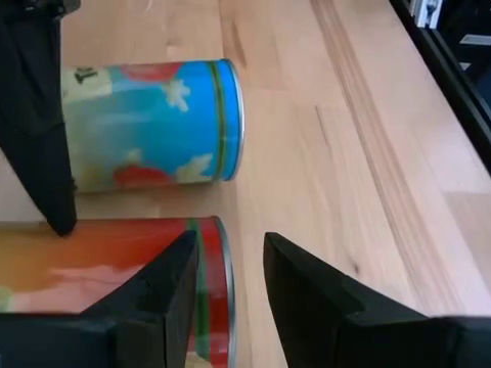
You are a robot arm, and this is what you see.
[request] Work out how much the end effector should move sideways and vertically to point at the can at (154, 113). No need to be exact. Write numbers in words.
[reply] Left three centimetres / up four centimetres
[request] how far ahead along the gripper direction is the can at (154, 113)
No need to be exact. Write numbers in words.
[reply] Three centimetres
